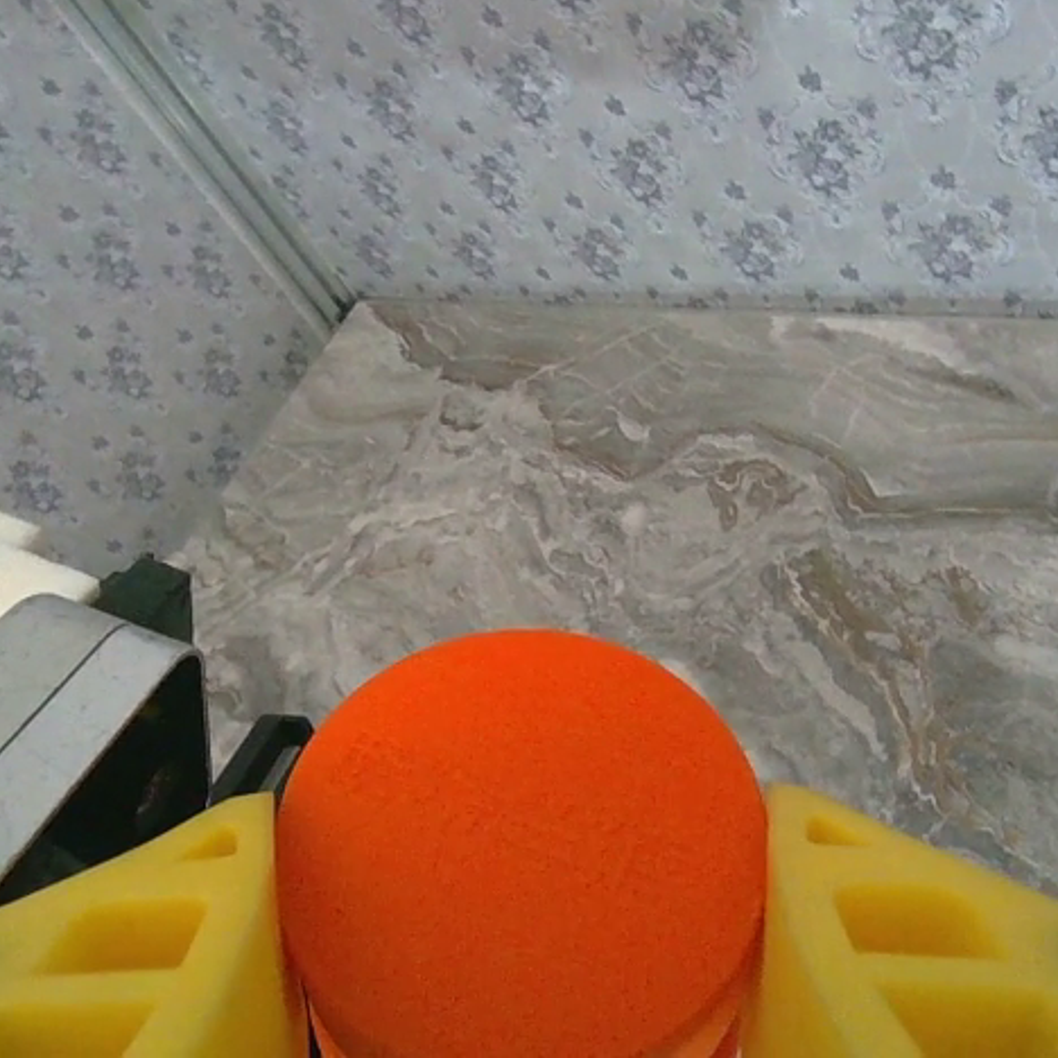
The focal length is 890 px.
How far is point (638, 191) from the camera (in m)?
0.565
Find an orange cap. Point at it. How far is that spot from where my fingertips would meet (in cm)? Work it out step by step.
Where the fingertips would meet: pixel (514, 850), depth ~ 9.3 cm
Orange cap: pixel (518, 830), depth ~ 8.0 cm
Ahead = object depth - fingertip depth = 8.0 - 9.3 = -1.3 cm
Right of the fingertips ~ 0.0 cm
Down from the fingertips ~ -0.7 cm
Straight-line distance = sqrt(ahead**2 + right**2 + down**2) = sqrt((-1.3)**2 + 0.0**2 + (-0.7)**2) = 1.5 cm
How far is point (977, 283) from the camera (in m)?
0.501
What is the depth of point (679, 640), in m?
0.462
